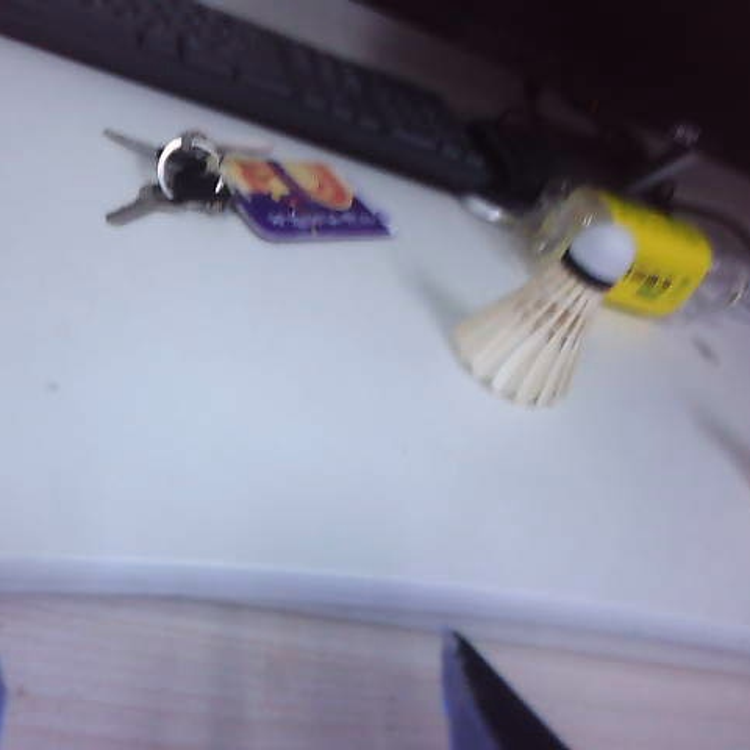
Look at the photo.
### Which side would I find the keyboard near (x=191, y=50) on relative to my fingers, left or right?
Left.

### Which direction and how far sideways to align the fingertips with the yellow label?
Right: 24.6 centimetres.

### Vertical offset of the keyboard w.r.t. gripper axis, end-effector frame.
Up: 4.3 centimetres.

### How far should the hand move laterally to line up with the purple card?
Right: 1.0 centimetres.

